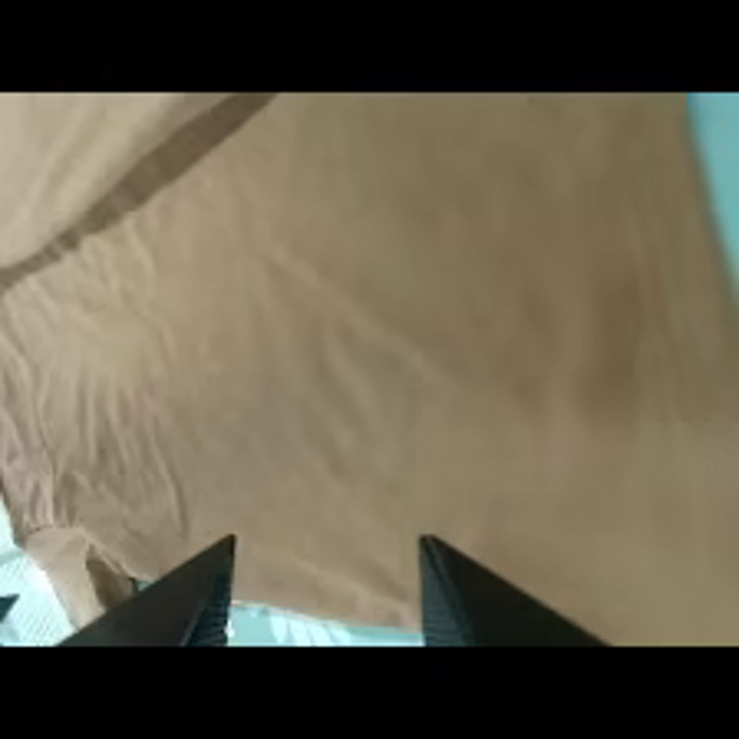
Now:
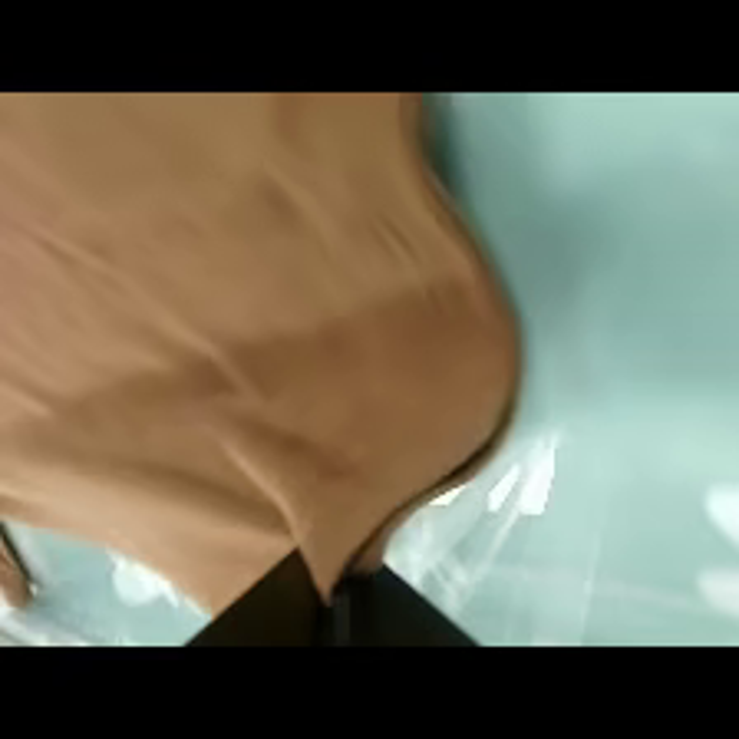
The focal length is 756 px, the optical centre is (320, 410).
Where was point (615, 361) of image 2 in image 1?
out of view
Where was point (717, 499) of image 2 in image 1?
out of view
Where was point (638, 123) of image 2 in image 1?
out of view
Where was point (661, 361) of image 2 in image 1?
out of view
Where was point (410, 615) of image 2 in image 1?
on the gripper
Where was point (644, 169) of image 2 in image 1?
out of view
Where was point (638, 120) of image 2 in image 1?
out of view
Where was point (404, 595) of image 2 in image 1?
on the gripper
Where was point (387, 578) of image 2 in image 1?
on the gripper
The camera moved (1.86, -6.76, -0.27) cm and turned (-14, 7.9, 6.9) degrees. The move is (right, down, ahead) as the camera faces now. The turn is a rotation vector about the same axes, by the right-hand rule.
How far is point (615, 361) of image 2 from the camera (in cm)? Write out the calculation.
Match in image 1: out of view, so can't triangulate
Estimated depth ~ 15.8 cm
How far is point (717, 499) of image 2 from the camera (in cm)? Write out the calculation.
Match in image 1: out of view, so can't triangulate
Estimated depth ~ 16.2 cm
